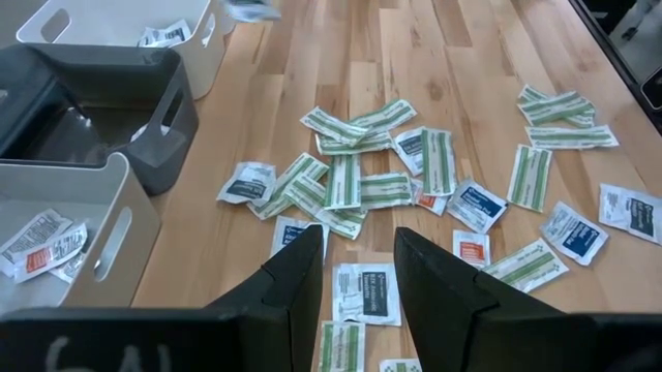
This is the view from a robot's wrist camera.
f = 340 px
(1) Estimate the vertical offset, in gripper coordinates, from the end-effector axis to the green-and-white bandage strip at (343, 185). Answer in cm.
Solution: Down: 5.6 cm
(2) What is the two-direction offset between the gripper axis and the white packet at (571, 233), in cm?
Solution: Right: 21.2 cm / down: 9.0 cm
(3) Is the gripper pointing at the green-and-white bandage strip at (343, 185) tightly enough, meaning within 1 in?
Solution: No
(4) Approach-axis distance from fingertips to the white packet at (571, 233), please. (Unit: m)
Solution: 0.182 m
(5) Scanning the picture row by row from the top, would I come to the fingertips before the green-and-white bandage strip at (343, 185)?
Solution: No
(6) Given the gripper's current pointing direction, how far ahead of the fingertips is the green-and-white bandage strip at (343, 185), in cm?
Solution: 22.0 cm
